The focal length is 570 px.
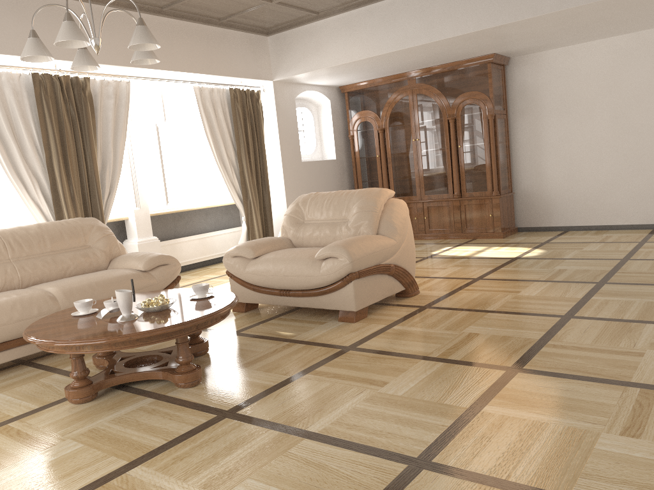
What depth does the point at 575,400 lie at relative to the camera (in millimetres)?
2391

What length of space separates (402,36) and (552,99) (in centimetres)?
234

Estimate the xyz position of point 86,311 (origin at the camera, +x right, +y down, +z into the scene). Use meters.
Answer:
(-1.39, 0.38, 3.27)

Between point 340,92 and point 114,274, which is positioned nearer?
point 114,274

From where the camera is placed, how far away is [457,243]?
23.7ft

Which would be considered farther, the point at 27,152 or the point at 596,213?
the point at 596,213

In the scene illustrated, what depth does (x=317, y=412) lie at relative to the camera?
254 centimetres

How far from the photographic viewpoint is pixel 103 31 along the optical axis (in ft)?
17.7

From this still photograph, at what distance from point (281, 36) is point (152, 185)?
2.47 meters

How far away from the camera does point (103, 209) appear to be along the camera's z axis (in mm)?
5458

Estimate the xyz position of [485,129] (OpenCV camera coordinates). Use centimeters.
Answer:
(202, -147, 719)

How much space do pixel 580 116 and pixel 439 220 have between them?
217 cm

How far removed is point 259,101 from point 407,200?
2.46 metres

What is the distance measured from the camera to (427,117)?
765 centimetres

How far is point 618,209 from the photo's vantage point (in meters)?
6.94

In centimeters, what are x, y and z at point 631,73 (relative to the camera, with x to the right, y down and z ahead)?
(356, -201, 663)

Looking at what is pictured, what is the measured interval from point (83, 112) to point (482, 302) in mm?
4010

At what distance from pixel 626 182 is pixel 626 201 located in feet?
0.74

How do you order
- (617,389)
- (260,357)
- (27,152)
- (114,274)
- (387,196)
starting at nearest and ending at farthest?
(617,389)
(260,357)
(114,274)
(387,196)
(27,152)

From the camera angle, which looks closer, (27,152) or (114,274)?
(114,274)

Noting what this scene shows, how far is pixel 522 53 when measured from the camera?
23.6 feet

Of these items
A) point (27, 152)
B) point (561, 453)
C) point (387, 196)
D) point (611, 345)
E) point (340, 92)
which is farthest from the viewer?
point (340, 92)

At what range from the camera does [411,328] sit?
12.1ft
